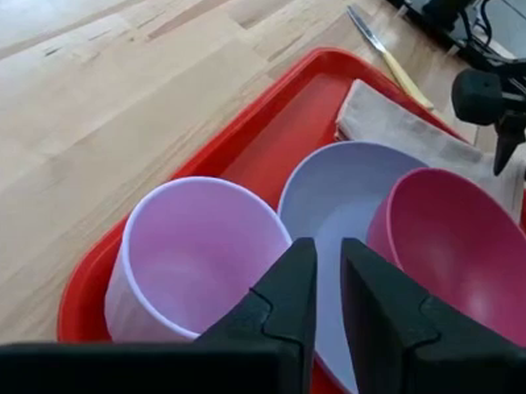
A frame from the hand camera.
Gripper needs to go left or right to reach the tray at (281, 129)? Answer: left
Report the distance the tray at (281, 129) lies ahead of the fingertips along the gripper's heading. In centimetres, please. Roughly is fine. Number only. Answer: 31
